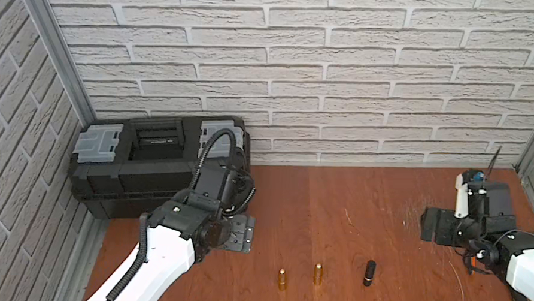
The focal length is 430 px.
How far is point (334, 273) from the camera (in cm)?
101.3
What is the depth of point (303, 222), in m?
1.10
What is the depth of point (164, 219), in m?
0.58
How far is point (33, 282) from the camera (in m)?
0.92
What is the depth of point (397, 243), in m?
1.07
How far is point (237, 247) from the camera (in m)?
0.76
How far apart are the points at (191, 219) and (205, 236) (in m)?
0.03
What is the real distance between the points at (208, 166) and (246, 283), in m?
0.42
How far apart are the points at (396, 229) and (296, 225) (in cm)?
25.2
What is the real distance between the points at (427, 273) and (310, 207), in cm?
33.7
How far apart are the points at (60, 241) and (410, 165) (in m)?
0.95
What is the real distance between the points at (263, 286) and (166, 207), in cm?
44.7
